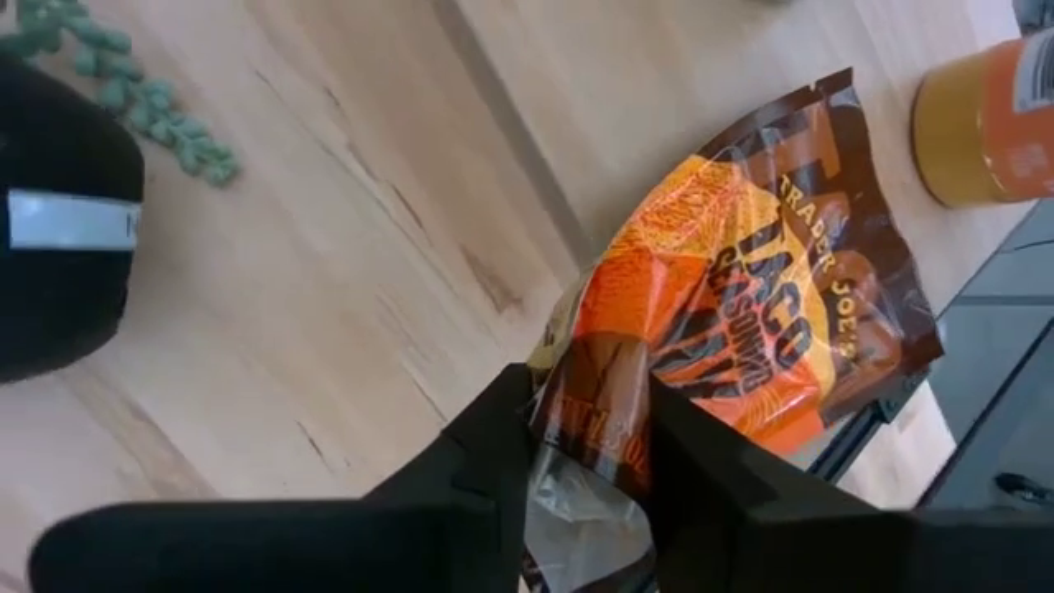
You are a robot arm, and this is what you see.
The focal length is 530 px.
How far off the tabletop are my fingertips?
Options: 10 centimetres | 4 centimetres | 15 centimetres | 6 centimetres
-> 15 centimetres
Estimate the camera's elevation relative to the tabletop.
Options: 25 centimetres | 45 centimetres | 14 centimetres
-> 25 centimetres
